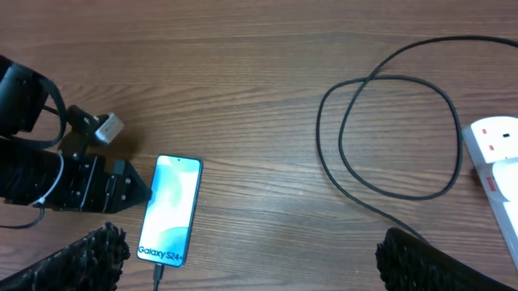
**Question:** If you want to line up with the phone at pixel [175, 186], is it a left or a right move?
**Answer:** left

**Question:** In the approach direction, what's the distance between the fingertips and the phone (inches)? Leave out the unit.
**Answer:** 10.4

